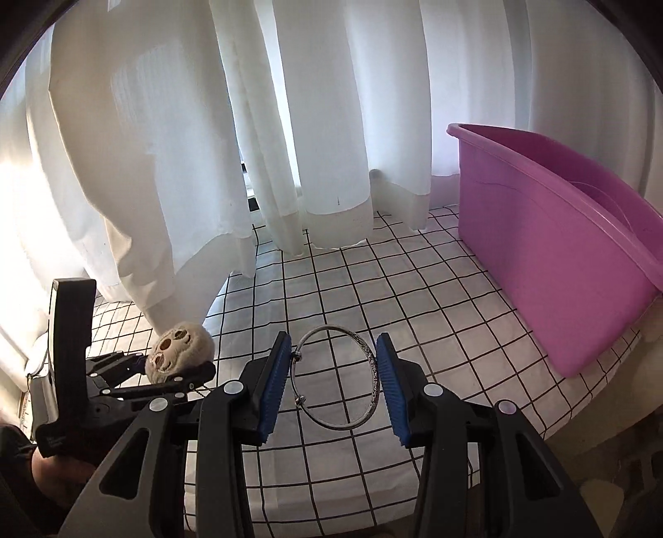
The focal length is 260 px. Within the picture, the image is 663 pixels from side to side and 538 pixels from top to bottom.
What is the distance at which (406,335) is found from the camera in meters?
0.256

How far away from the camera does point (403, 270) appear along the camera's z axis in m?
0.340

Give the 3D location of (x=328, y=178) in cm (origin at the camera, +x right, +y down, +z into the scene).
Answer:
(-0.6, -13.6, 31.4)

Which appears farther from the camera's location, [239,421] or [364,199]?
[364,199]

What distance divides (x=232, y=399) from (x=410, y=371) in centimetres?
6.4

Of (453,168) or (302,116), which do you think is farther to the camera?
(453,168)

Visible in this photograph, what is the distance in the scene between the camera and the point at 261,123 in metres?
0.281

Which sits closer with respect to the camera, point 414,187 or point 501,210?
point 501,210

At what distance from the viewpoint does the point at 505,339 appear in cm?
21.9

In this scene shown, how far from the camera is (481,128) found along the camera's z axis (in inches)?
11.27

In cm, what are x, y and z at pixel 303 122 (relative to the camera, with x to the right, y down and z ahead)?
(-3.7, -19.9, 27.0)

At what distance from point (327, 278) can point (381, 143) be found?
0.772 feet

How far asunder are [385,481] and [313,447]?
0.215ft

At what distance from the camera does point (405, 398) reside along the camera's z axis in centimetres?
7.4

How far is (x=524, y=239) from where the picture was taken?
0.213m

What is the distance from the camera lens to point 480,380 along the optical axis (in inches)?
7.63

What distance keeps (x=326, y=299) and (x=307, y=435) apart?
6.78 inches

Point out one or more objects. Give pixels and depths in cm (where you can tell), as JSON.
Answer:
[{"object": "silver bangle", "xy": [337, 379]}, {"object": "black grid", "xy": [373, 290], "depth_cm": 31.8}, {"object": "pink plastic bin", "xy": [551, 264], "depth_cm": 17.9}]
